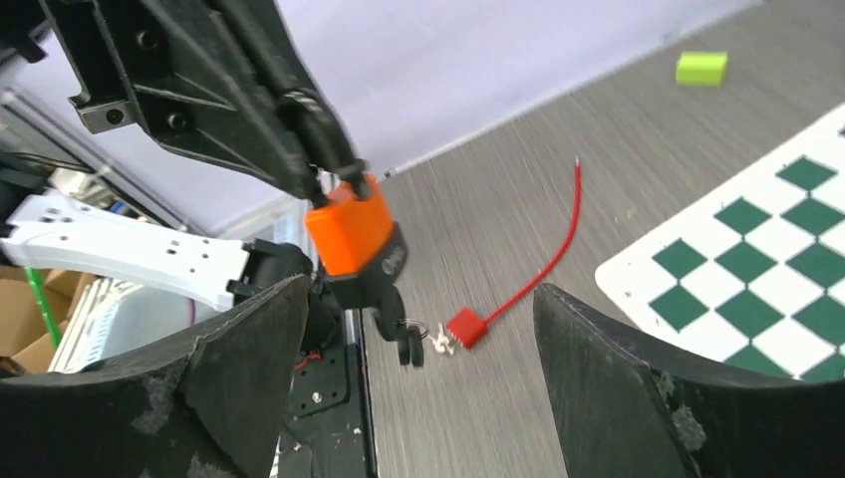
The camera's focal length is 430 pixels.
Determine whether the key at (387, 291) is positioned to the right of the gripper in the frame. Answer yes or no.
no
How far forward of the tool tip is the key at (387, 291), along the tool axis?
13 millimetres
